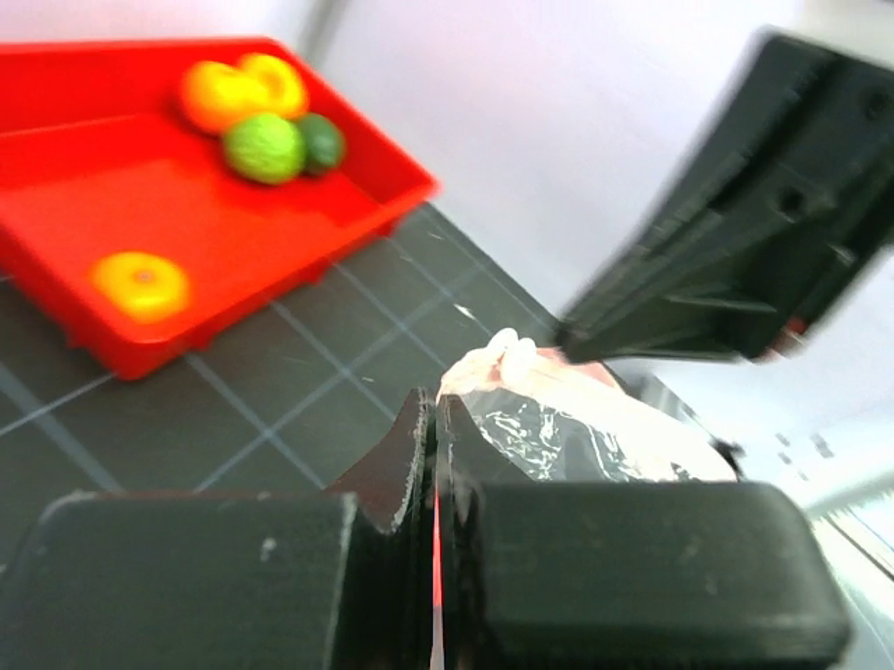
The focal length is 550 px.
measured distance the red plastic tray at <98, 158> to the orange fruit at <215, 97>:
14 centimetres.
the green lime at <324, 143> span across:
5 centimetres.
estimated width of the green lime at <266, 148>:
8 centimetres.
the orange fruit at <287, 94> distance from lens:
65 centimetres.
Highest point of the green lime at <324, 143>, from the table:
7 centimetres.
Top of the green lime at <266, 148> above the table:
7 centimetres.
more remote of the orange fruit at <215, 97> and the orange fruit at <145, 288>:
The orange fruit at <215, 97>.
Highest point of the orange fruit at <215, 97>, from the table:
7 centimetres.
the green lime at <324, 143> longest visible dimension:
7 centimetres.
